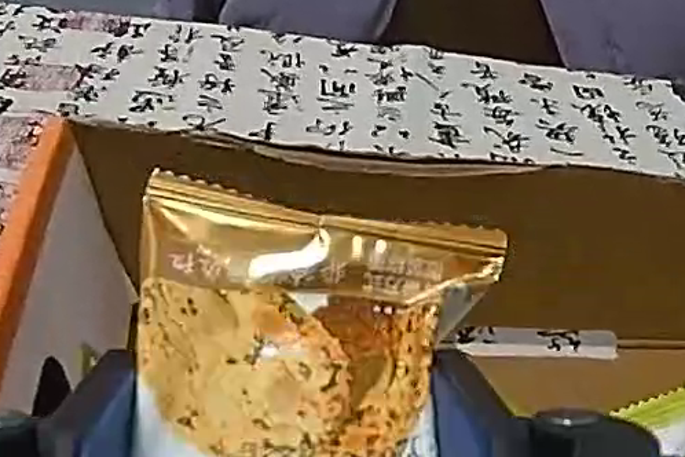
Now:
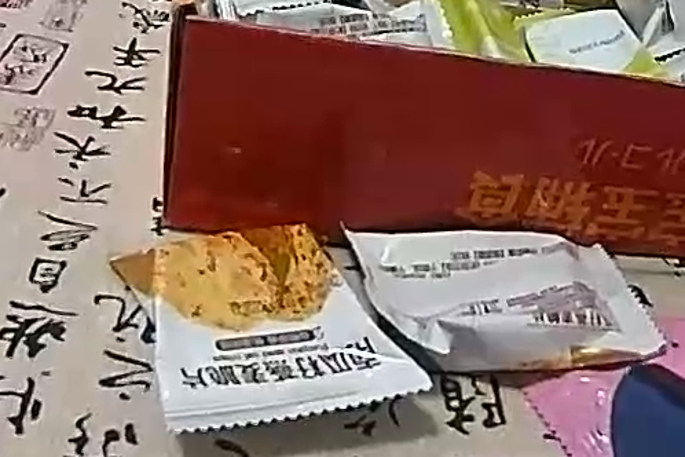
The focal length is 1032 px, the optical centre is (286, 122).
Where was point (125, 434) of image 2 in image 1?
out of view
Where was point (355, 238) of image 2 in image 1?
out of view
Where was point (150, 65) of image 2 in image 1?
out of view
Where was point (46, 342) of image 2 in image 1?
out of view
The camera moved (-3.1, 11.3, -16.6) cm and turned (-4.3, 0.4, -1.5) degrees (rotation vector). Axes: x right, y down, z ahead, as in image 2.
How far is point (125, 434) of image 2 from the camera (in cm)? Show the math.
Match in image 1: out of view, so can't triangulate
Estimated depth ~ 23.0 cm
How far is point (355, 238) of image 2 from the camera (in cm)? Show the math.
Match in image 1: out of view, so can't triangulate
Estimated depth ~ 29.8 cm
